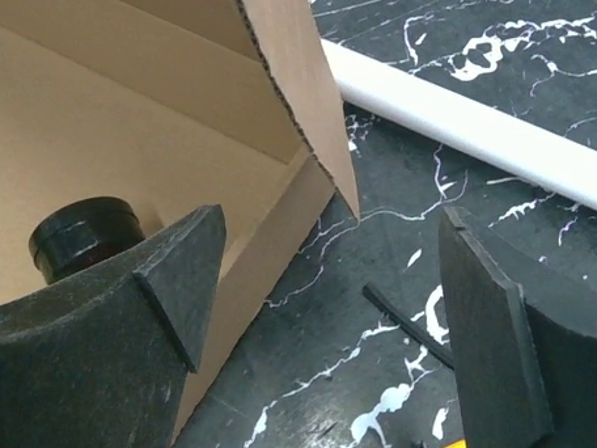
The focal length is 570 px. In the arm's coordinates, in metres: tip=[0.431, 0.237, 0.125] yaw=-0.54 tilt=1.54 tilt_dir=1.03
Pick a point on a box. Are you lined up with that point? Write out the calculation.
Box: pixel (60, 45)
Spot straight below the gripper: (320, 350)
Error right in the image ≈ -0.143 m
Error up in the image ≈ 0.155 m
Image right, in the arm's axes = (cos(yaw), sin(yaw)) = (cos(-0.54), sin(-0.54)) = (0.858, -0.514)
Image up, in the arm's axes = (-sin(yaw), cos(yaw)) = (0.514, 0.858)
Move = error right × image right + error up × image up = -0.143 × (0.858, -0.514) + 0.155 × (0.514, 0.858) = (-0.043, 0.206) m
Target = tip + move = (0.431, 0.237) + (-0.043, 0.206) = (0.388, 0.443) m
Length of the move = √((-0.043)² + 0.206²) = 0.210 m
Lined up (within 0.02 m)? 0.210 ≥ 0.02, so no
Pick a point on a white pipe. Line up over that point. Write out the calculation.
White pipe: pixel (542, 157)
Spot straight below the gripper: (320, 350)
Error right in the image ≈ 0.101 m
Error up in the image ≈ 0.080 m
Image right, in the arm's axes = (cos(yaw), sin(yaw)) = (cos(-0.54), sin(-0.54)) = (0.858, -0.514)
Image up, in the arm's axes = (-sin(yaw), cos(yaw)) = (0.514, 0.858)
Move = error right × image right + error up × image up = 0.101 × (0.858, -0.514) + 0.080 × (0.514, 0.858) = (0.128, 0.017) m
Target = tip + move = (0.431, 0.237) + (0.128, 0.017) = (0.559, 0.254) m
Length of the move = √(0.128² + 0.017²) = 0.129 m
Lined up before moving (within 0.02 m)? 0.129 ≥ 0.02, so no
